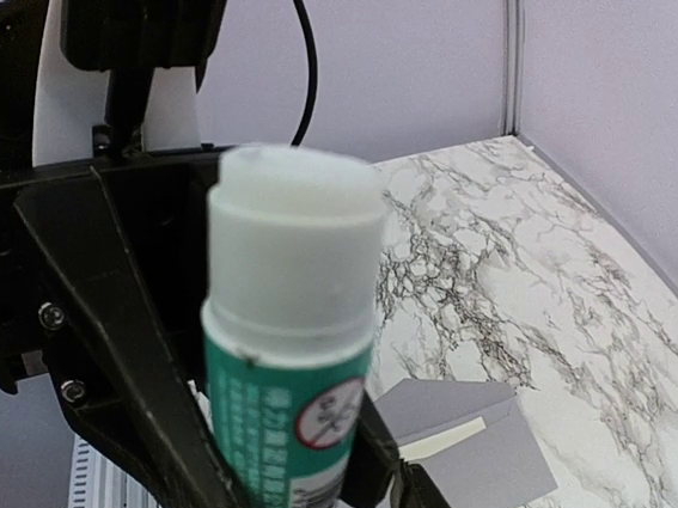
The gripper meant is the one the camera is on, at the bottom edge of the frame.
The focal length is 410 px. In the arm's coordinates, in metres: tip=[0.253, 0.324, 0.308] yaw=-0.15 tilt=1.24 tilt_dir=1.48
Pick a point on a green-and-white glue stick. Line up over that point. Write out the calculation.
Green-and-white glue stick: pixel (295, 214)
Where the gripper would land: (310, 493)
Error right in the image ≈ 0.013 m (measured parallel to the ground, though from here the point appears left of the landing spot)
Error up in the image ≈ -0.001 m
Image right, in the arm's axes = (cos(yaw), sin(yaw)) = (cos(-0.15), sin(-0.15)) = (0.989, -0.149)
Image up, in the arm's axes = (-sin(yaw), cos(yaw)) = (0.149, 0.989)
Move = error right × image right + error up × image up = 0.013 × (0.989, -0.149) + (-0.001) × (0.149, 0.989) = (0.013, -0.003) m
New position = tip + move = (0.253, 0.324) + (0.013, -0.003) = (0.266, 0.321) m
Distance to move = √(0.013² + (-0.003)²) = 0.013 m
Lined up already (within 0.02 m)? 0.013 < 0.02, so yes
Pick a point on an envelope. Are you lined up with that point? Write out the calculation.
Envelope: pixel (492, 472)
Where the gripper would land: (310, 493)
Error right in the image ≈ 0.128 m
Error up in the image ≈ 0.082 m
Image right, in the arm's axes = (cos(yaw), sin(yaw)) = (cos(-0.15), sin(-0.15)) = (0.989, -0.149)
Image up, in the arm's axes = (-sin(yaw), cos(yaw)) = (0.149, 0.989)
Move = error right × image right + error up × image up = 0.128 × (0.989, -0.149) + 0.082 × (0.149, 0.989) = (0.139, 0.062) m
New position = tip + move = (0.253, 0.324) + (0.139, 0.062) = (0.392, 0.386) m
Distance to move = √(0.139² + 0.062²) = 0.152 m
Lined up (within 0.02 m)? 0.152 ≥ 0.02, so no
